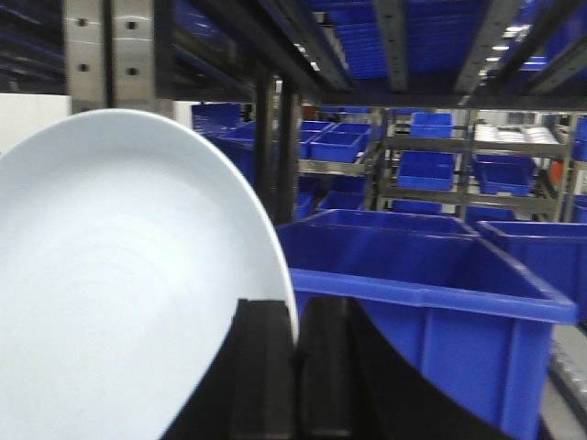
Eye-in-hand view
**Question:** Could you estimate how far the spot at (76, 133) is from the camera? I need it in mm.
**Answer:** 154 millimetres.

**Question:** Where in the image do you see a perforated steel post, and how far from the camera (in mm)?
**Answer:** (133, 48), 450 millimetres

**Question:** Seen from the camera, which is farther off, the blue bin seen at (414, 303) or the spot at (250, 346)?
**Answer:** The blue bin seen at (414, 303).

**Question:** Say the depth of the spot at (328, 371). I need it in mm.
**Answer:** 87 millimetres.

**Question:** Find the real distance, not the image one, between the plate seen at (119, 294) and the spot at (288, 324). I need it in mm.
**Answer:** 84 millimetres.

